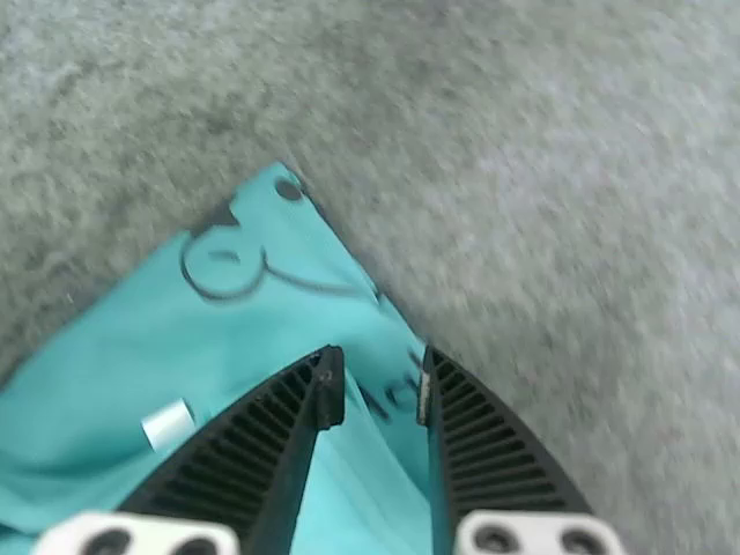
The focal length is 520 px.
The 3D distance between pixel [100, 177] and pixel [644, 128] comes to 228 millimetres.
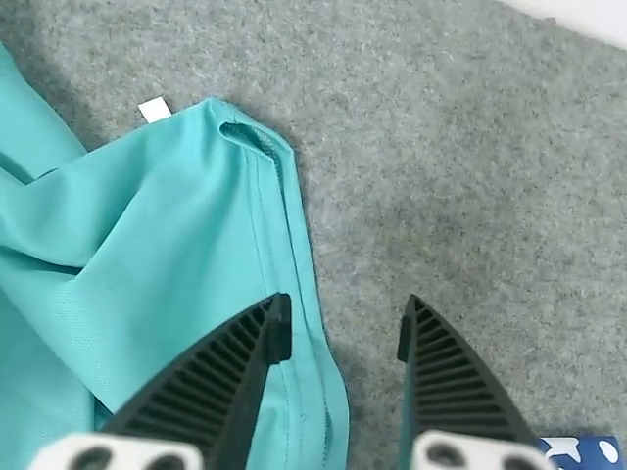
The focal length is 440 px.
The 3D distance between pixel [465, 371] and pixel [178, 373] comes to 61 millimetres.
